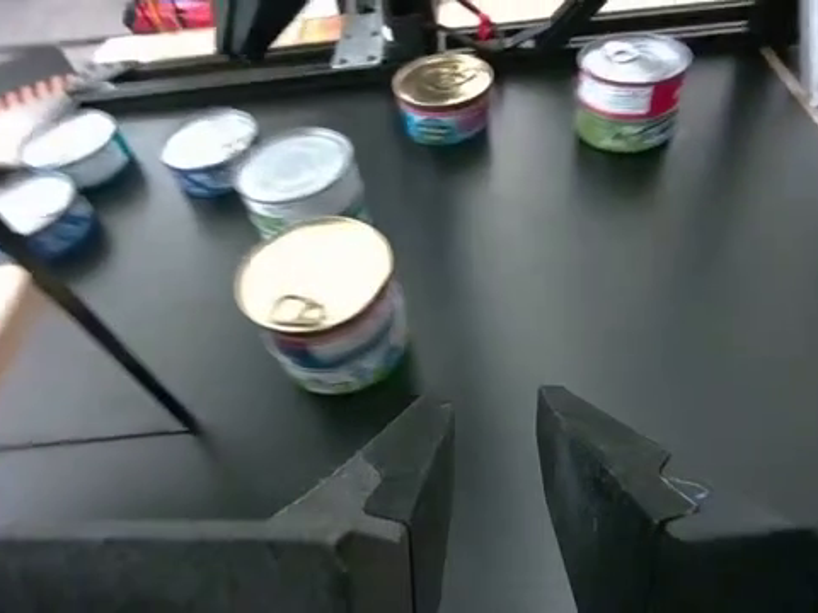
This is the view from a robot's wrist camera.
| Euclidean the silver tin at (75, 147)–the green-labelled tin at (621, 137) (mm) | 478 |
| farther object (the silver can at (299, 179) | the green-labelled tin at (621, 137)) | green-labelled tin |
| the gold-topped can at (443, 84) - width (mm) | 78 |
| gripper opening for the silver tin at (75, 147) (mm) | 69 |
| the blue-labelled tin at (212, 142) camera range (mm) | 477 |
